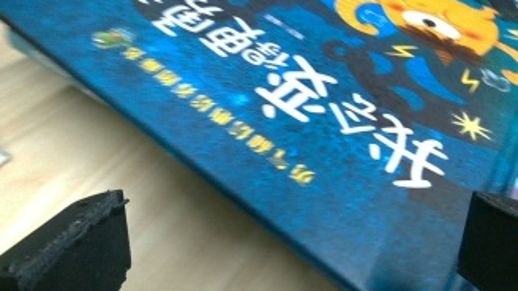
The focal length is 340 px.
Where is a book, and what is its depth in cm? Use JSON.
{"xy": [348, 119], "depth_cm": 14.2}
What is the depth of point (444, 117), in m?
0.16
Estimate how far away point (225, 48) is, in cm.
16.0
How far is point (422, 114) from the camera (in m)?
0.15
